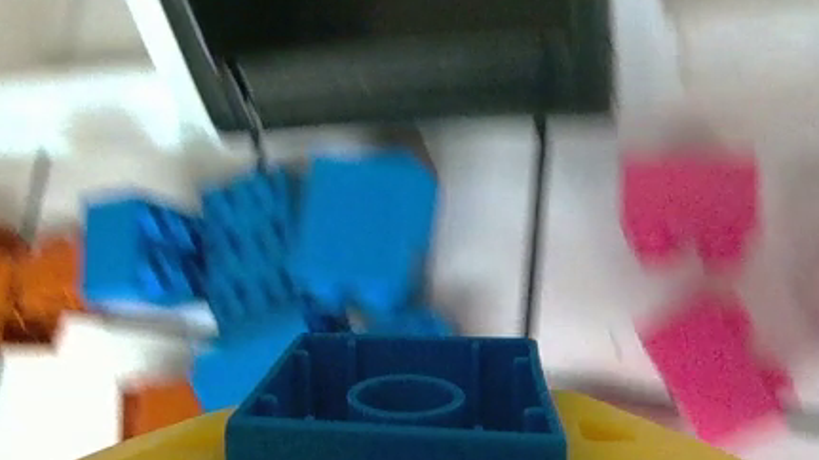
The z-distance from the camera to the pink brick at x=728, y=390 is 16.7 cm.
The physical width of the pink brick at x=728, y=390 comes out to 2.0 cm.
